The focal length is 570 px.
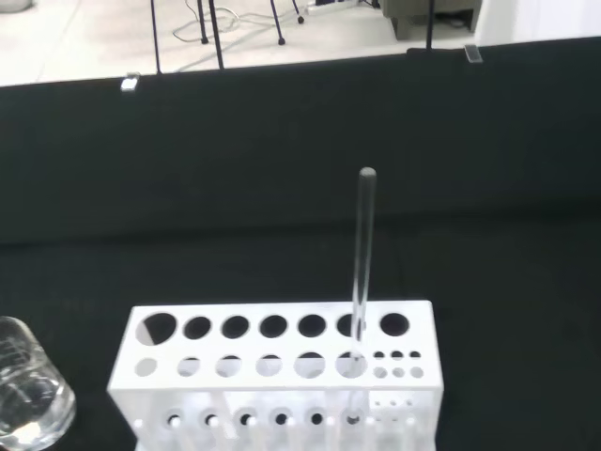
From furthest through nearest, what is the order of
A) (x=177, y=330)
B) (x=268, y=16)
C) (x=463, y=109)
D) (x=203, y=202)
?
1. (x=268, y=16)
2. (x=463, y=109)
3. (x=203, y=202)
4. (x=177, y=330)

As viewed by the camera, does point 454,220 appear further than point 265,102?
No

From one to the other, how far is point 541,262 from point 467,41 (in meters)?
1.852

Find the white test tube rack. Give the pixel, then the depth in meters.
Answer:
[282, 362], 0.403 meters

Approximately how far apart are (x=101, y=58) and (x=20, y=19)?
0.673 meters

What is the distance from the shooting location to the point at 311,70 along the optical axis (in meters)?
0.834

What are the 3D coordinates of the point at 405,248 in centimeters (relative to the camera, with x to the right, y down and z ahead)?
(10.3, 2.2, 58.0)

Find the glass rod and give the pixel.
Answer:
(364, 254)

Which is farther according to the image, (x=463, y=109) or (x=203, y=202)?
(x=463, y=109)

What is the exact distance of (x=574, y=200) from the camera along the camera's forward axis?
608mm

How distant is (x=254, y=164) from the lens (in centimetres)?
69.3

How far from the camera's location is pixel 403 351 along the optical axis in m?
0.398

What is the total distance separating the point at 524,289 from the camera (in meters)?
0.534

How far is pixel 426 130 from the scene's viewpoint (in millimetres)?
713

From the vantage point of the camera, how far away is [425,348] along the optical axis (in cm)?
39.9

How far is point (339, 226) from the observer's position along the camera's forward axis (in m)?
0.608

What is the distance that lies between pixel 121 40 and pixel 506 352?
8.030ft

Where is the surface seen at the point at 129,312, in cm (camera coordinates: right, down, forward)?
(-16.7, 8.3, 55.3)

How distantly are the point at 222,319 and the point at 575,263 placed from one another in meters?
0.343
